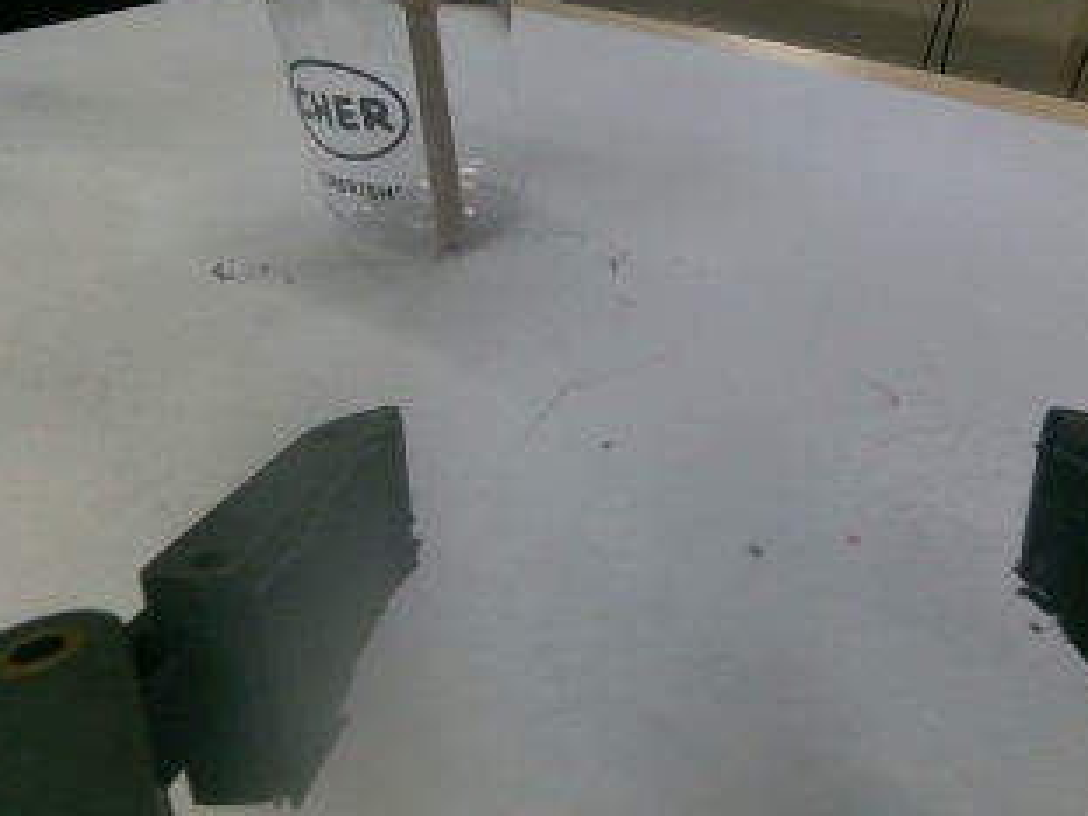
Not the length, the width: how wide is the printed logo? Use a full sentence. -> The real-world width of the printed logo is close to 0.035 m.
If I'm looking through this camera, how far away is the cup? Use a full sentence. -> The z-distance from the camera to the cup is 0.210 m.
